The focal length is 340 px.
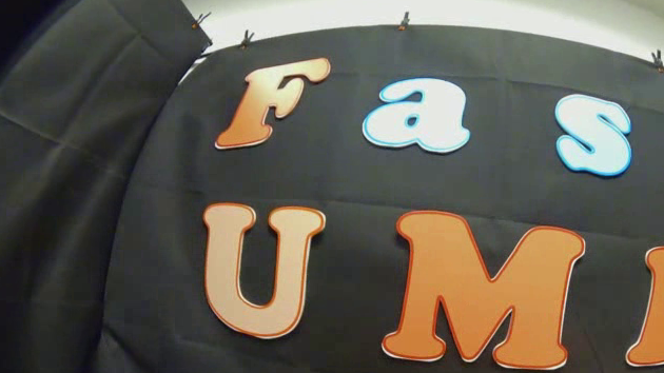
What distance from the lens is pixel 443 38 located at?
2.676 feet

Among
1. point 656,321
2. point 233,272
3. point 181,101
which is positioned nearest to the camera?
point 656,321

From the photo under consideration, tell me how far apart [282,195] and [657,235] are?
828mm

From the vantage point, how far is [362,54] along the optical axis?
2.845ft

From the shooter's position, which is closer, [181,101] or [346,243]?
[346,243]

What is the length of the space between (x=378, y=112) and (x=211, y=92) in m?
0.58

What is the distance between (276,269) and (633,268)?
29.47 inches

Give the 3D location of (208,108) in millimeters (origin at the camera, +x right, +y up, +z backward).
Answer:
(-390, 286, -969)

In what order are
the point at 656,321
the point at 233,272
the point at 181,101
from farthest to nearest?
the point at 181,101, the point at 233,272, the point at 656,321

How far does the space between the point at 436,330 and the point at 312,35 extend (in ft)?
3.21

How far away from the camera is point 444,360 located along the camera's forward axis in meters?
0.51

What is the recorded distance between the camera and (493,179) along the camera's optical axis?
613 millimetres

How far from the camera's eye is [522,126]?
2.111 feet

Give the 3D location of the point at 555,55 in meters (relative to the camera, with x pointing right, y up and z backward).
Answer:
(0.540, 0.451, -0.710)

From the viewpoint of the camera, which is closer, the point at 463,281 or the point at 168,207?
the point at 463,281

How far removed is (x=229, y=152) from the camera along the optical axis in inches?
33.55

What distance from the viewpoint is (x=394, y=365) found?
53.6 cm

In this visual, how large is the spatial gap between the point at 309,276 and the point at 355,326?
0.474 ft

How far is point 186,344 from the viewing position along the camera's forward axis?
0.72 metres

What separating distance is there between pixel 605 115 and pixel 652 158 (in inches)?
6.45

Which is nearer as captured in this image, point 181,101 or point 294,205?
point 294,205

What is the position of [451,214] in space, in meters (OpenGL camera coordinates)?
(0.221, -0.056, -0.597)

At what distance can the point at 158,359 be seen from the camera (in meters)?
0.73
